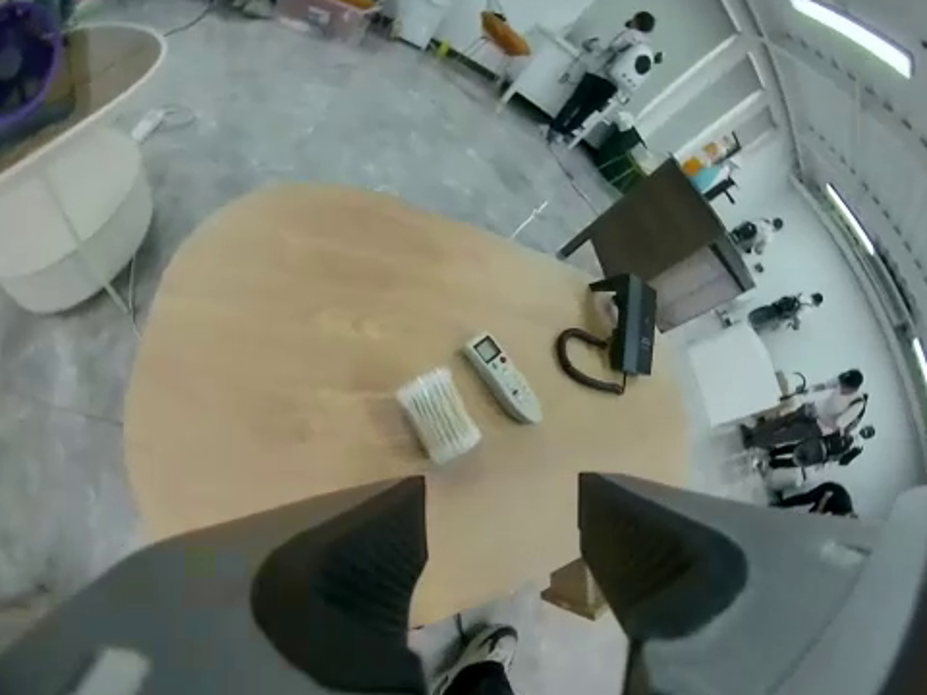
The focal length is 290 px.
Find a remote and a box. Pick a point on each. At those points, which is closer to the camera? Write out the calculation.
Remote: pixel (503, 377), depth ≈ 32.8 cm
Box: pixel (441, 414), depth ≈ 24.2 cm
Depths: 24.2 < 32.8
Closer: box
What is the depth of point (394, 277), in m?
0.323
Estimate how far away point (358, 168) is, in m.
0.960
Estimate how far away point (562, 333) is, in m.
0.455
